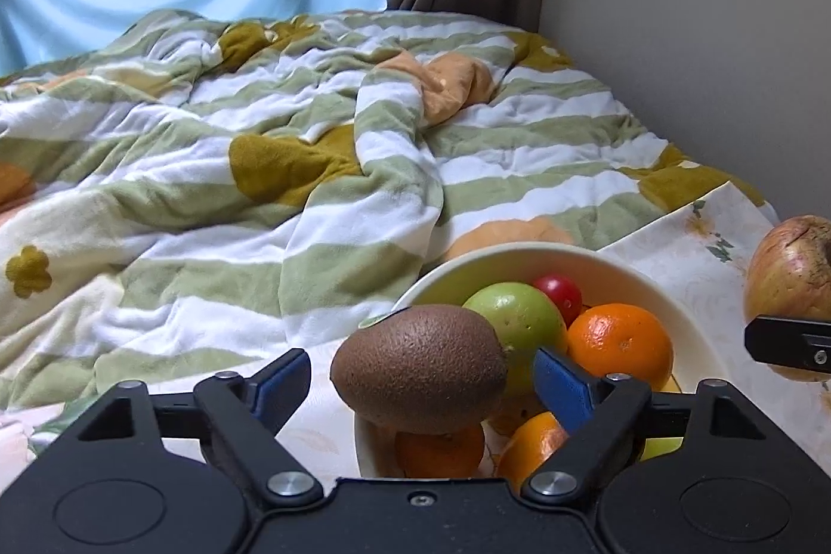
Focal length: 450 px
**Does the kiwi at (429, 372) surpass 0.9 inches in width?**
Yes

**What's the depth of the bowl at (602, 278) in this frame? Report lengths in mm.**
That's 234 millimetres.

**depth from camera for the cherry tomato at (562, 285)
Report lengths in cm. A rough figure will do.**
It's 22 centimetres away.

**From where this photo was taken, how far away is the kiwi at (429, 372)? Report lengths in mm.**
The camera is 140 millimetres from the kiwi at (429, 372).

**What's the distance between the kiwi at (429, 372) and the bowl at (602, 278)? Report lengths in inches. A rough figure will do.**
Somewhere around 5 inches.

